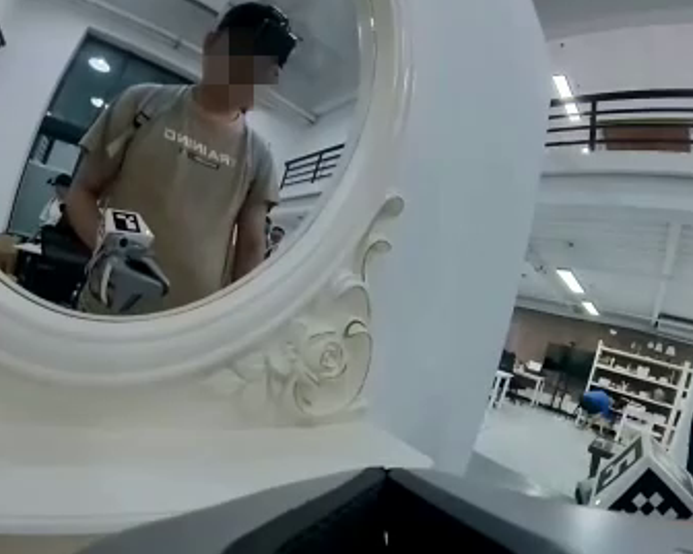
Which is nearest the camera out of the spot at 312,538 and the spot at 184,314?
That's the spot at 312,538.
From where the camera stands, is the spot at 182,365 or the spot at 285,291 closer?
It's the spot at 182,365.
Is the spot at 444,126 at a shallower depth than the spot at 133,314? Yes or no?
No.
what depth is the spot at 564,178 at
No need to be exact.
Roughly 2.51m from the viewpoint.
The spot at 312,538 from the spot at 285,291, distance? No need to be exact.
That's roughly 0.28m.
